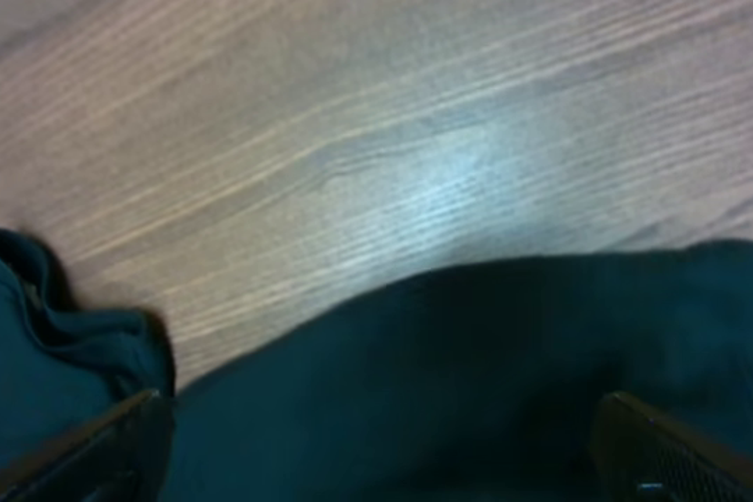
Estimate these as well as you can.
(1) How far does the arm still need to advance before the fingertips are even with the black cloth at (419,399) (meters)? Answer in JSON.
Solution: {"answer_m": 0.111}
(2) Does the end effector have to travel left to line up with the black cloth at (419,399)? Answer in JSON.
Solution: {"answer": false}
